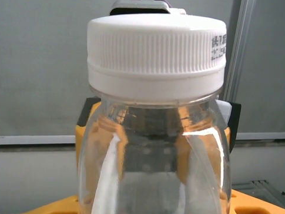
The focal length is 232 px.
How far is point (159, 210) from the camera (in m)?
0.055
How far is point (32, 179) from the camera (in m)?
0.805
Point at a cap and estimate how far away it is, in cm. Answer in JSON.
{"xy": [157, 49], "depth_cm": 5.3}
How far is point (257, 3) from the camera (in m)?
0.751
